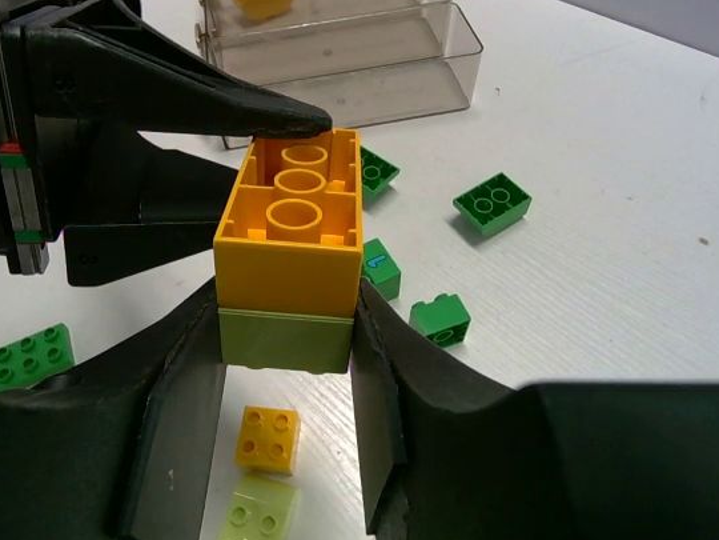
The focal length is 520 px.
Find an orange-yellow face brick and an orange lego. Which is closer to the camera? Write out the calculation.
Orange-yellow face brick: pixel (268, 436), depth ~ 29.4 cm
Orange lego: pixel (289, 234), depth ~ 11.8 cm
Depths: 11.8 < 29.4
Closer: orange lego
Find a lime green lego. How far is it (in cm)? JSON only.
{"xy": [256, 340], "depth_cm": 13.1}
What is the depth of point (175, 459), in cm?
9.0
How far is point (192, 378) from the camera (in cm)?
10.2
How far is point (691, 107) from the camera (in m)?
0.445
